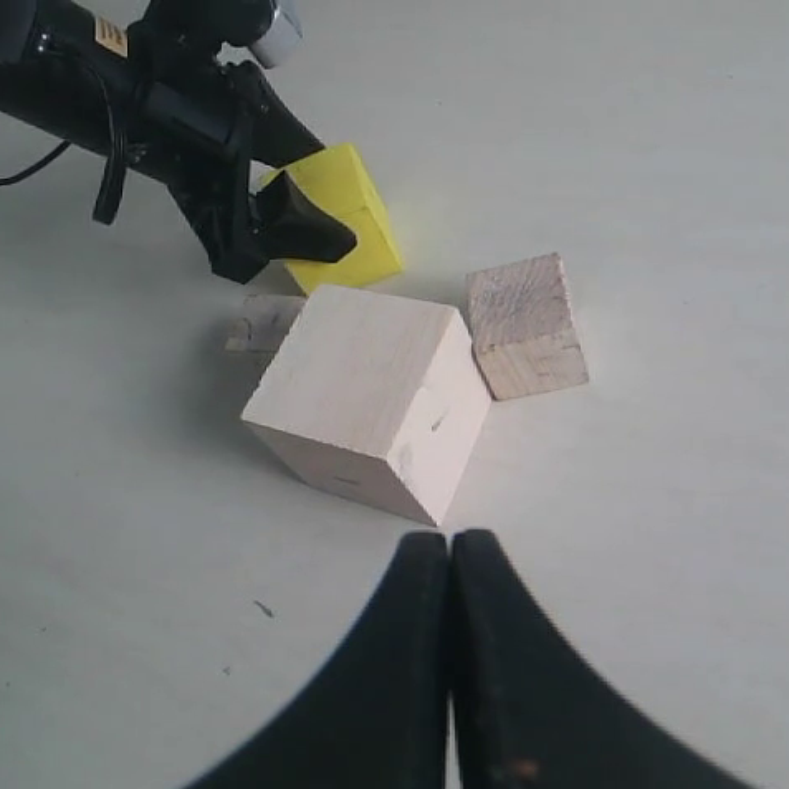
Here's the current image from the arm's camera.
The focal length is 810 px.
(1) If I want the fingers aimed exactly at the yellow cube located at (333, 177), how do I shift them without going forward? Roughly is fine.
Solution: 6 cm to the left, 1 cm up
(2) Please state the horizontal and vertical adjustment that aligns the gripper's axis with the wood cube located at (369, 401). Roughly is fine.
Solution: 3 cm to the left, 7 cm down
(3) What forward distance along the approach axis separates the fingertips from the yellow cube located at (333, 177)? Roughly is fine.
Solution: 37 cm
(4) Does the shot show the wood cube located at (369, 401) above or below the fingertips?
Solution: above
